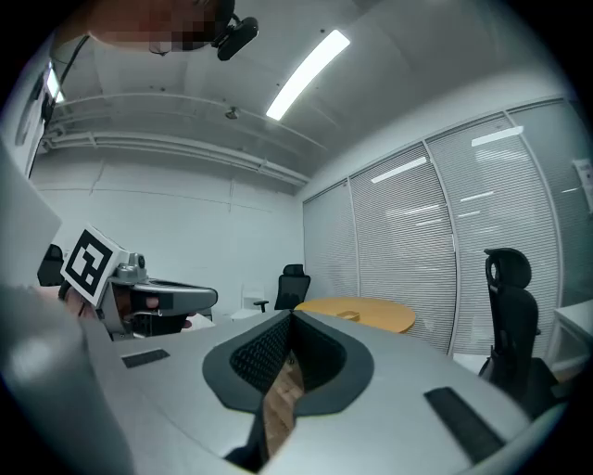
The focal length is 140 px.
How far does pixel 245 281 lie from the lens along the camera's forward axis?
6.263ft

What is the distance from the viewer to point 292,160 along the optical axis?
2555mm

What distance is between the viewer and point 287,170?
2.036m

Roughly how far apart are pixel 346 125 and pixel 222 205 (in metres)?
2.208

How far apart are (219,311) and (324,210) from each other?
2105 mm

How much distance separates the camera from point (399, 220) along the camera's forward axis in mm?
1199

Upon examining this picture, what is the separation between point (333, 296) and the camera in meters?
1.686

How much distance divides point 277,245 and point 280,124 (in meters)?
1.743

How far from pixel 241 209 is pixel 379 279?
2.077m

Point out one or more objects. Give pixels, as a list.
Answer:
- container (348, 317)

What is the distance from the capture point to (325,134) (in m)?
2.050

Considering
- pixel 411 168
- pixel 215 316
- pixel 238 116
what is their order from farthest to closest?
pixel 215 316 > pixel 238 116 > pixel 411 168

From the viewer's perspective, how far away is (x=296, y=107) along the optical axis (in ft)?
5.374

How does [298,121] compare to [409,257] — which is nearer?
[409,257]

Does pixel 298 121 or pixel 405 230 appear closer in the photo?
pixel 405 230

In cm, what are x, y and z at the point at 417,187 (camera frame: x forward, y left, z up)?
(104.8, -115.2, 46.9)

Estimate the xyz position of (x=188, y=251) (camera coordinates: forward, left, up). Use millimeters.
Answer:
(1583, 1431, -196)

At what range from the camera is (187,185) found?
1669mm
